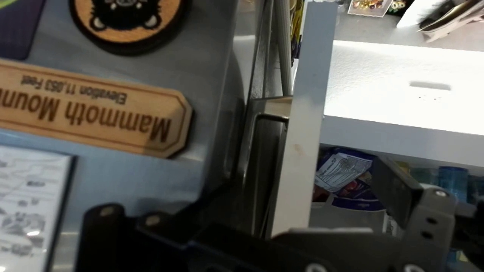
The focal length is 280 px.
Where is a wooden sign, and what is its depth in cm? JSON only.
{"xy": [94, 109], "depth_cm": 12.5}
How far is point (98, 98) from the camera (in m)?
0.12
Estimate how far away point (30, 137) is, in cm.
12.6
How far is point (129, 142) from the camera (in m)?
0.12
